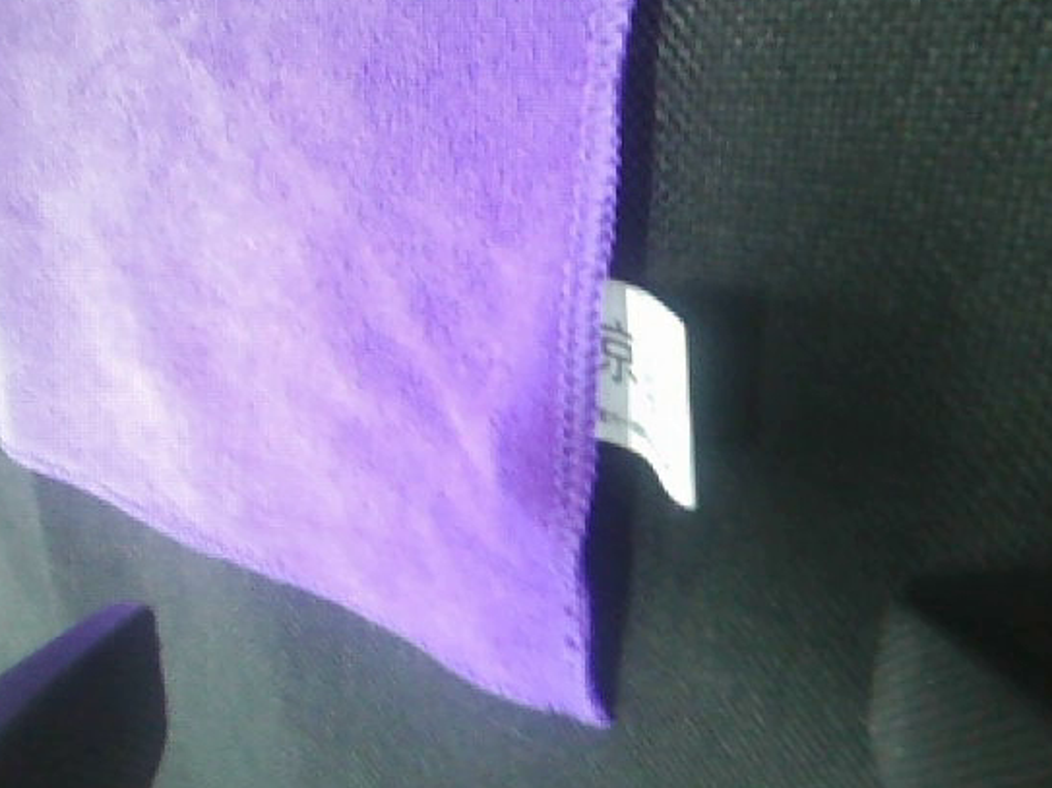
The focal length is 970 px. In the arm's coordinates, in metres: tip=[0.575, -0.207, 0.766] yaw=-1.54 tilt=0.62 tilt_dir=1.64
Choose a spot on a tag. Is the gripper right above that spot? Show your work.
Tag: pixel (651, 394)
Where the gripper would land: (639, 562)
Offset right in the image ~ 0.001 m
Offset up in the image ~ 0.028 m
Image right, in the arm's axes = (cos(yaw), sin(yaw)) = (cos(-1.54), sin(-1.54)) = (0.031, -1.000)
Image up, in the arm's axes = (-sin(yaw), cos(yaw)) = (1.000, 0.031)
Move = offset right * image right + offset up * image up = 0.001 * (0.031, -1.000) + 0.028 * (1.000, 0.031) = (0.028, 0.000) m
New position = tip + move = (0.575, -0.207) + (0.028, 0.000) = (0.603, -0.207) m
Distance to move = sqrt(0.028**2 + 0.000**2) = 0.028 m
Lined up (within 0.02 m)? 0.028 >= 0.02, so no
